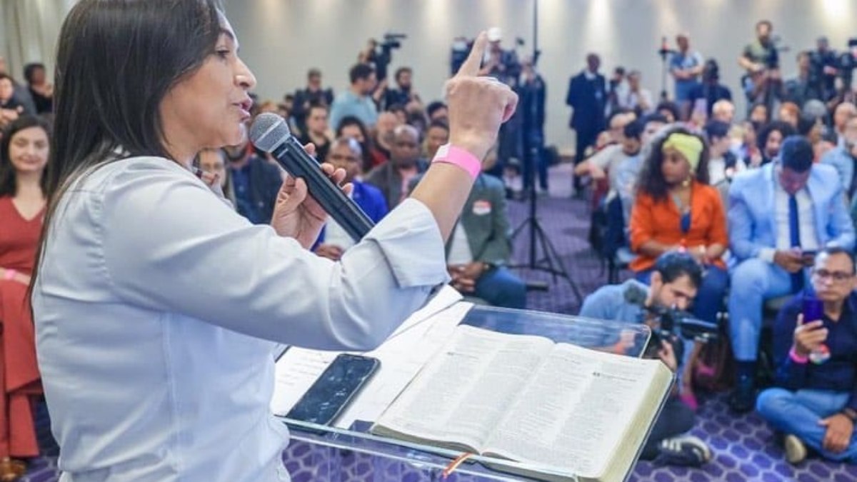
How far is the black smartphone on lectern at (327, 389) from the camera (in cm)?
112.5
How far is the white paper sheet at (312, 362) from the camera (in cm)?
120.4
